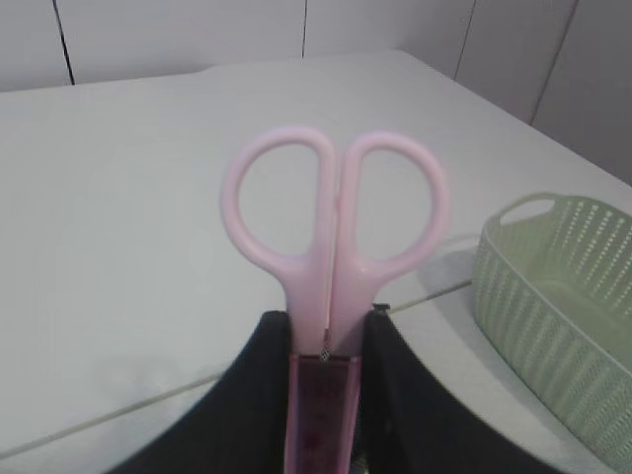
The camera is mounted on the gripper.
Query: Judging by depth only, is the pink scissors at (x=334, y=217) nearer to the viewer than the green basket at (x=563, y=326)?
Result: Yes.
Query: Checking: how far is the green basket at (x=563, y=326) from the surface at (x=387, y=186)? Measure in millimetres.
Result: Around 306 millimetres.
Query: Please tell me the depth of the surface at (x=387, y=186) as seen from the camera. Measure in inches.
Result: Around 23.7 inches.
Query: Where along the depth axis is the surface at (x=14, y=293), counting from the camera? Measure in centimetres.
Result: Around 41.8 centimetres.
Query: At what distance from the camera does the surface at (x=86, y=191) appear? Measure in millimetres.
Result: Around 541 millimetres.
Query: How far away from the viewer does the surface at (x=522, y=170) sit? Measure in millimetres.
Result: Around 663 millimetres.
